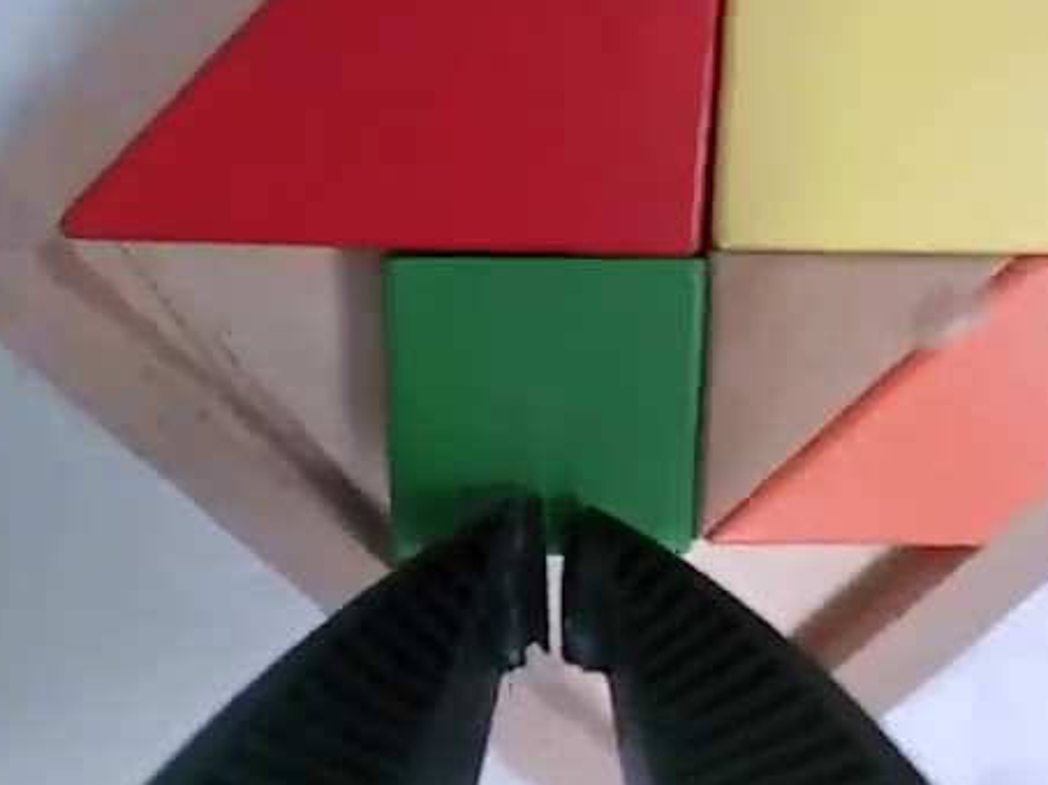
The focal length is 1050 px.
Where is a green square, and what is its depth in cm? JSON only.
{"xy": [542, 376], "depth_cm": 12.8}
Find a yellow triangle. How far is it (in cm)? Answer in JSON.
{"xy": [949, 86], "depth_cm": 12.0}
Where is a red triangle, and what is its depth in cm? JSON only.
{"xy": [480, 75], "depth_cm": 11.9}
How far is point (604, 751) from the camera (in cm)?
14.9
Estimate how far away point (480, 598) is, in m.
0.113
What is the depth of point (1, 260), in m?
0.125
